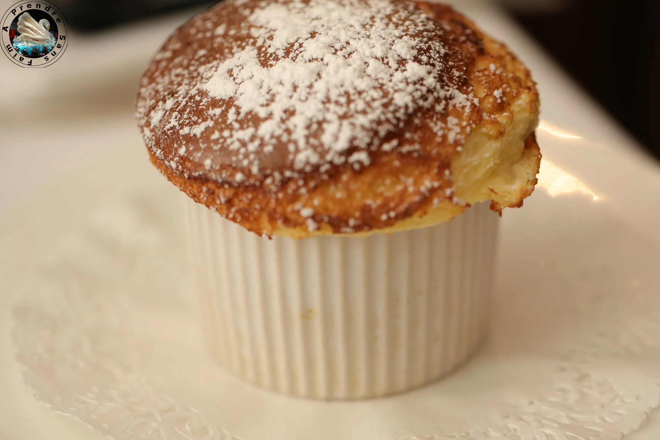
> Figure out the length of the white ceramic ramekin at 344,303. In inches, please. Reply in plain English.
It's 3.2 in long.
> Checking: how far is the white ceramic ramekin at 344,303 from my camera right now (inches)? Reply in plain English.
12.2 in from the camera.
